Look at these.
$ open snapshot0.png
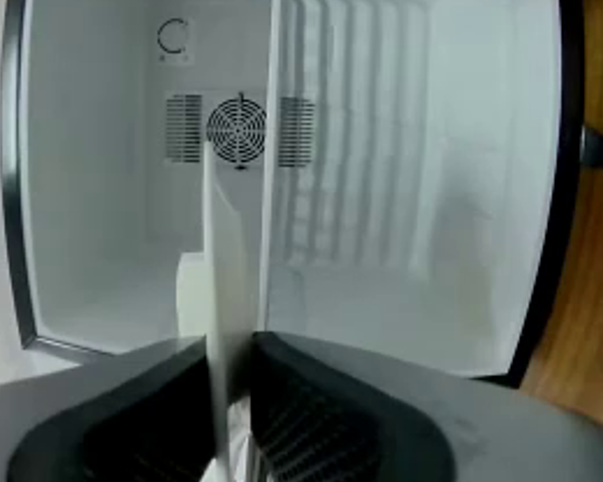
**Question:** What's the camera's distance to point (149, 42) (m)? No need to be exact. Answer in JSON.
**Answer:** {"estimate_m": 0.38}

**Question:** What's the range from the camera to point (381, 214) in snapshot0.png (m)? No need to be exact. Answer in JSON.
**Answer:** {"estimate_m": 0.47}

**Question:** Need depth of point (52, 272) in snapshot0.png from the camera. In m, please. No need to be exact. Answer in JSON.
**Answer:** {"estimate_m": 0.29}

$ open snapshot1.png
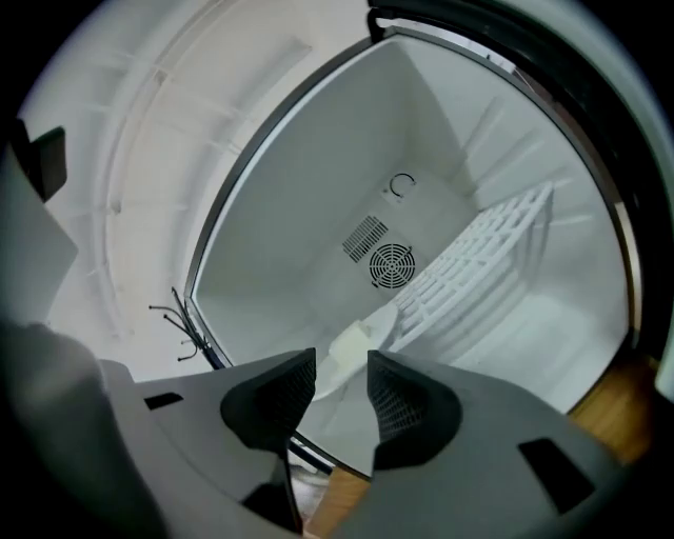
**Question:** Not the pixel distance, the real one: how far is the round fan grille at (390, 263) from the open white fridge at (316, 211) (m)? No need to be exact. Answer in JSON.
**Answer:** {"estimate_m": 0.16}

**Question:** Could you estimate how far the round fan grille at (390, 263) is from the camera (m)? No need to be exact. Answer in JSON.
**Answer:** {"estimate_m": 0.29}

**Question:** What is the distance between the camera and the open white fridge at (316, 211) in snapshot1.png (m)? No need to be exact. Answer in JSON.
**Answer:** {"estimate_m": 0.24}

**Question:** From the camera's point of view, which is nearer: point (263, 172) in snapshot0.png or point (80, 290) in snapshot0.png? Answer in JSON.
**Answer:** {"estimate": "point (80, 290) in snapshot0.png"}

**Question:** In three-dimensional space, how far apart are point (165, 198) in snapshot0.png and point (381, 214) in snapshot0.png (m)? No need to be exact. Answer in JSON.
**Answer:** {"estimate_m": 0.29}

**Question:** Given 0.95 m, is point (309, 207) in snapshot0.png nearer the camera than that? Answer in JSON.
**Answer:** {"estimate": true}

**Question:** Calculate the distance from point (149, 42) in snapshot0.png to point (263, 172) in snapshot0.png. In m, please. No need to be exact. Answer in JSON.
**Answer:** {"estimate_m": 0.24}

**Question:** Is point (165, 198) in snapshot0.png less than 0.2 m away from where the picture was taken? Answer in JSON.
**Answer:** {"estimate": false}

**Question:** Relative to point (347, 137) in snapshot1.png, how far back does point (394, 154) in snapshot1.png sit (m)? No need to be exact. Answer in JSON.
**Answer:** {"estimate_m": 0.08}

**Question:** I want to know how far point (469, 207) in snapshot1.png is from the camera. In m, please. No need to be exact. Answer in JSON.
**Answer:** {"estimate_m": 0.24}

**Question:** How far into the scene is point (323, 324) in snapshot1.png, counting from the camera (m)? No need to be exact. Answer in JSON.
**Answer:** {"estimate_m": 0.34}

